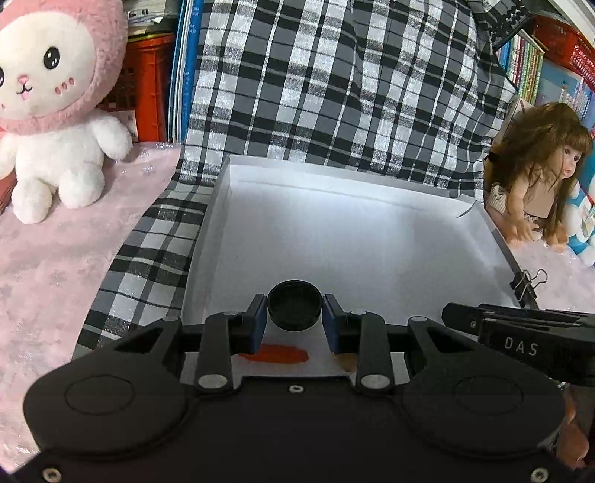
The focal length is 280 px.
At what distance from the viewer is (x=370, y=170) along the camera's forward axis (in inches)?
11.79

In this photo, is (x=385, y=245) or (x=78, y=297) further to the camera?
(x=385, y=245)

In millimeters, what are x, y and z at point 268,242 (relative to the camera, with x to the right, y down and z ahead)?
(-22, 7, 227)

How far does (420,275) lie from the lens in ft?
0.762

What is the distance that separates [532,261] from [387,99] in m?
0.312

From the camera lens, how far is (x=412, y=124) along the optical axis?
28.8 centimetres

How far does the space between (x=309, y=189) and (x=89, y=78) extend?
9.38 inches

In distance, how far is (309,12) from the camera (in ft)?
0.687

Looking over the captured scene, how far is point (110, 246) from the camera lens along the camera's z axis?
0.193 metres

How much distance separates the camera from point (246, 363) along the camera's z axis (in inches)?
6.02

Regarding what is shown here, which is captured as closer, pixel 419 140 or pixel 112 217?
pixel 112 217

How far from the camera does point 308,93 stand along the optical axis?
0.813 feet

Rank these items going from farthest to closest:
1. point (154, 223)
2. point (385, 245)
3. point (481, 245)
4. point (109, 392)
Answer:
point (481, 245) > point (385, 245) > point (154, 223) > point (109, 392)

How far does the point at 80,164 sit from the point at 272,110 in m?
0.200

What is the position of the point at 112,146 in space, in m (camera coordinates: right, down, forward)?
(-0.189, -0.091, 0.231)

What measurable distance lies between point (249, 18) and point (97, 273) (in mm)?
261

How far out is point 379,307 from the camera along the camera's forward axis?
0.660 ft

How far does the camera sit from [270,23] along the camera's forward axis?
21.0 centimetres

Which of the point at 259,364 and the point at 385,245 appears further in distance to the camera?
the point at 385,245

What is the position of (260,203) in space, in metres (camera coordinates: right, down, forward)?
(-0.033, -0.028, 0.257)

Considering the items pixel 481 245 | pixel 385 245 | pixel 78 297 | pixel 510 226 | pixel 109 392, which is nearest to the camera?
pixel 109 392

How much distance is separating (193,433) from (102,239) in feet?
0.710

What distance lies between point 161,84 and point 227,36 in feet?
0.338
